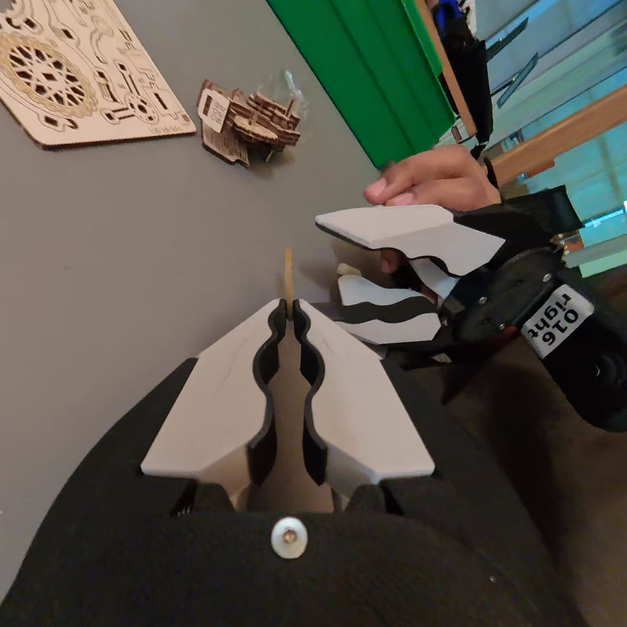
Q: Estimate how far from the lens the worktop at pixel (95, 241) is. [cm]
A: 12.0 centimetres.
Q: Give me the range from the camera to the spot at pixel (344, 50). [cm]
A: 34.5 centimetres.
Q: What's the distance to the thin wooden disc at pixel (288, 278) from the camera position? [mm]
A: 146 millimetres.
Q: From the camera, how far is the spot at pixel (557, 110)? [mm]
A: 4401 millimetres.
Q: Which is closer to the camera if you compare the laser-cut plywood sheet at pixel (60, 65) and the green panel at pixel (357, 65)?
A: The laser-cut plywood sheet.
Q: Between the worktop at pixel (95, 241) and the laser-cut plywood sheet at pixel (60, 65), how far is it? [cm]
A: 8.0 centimetres.
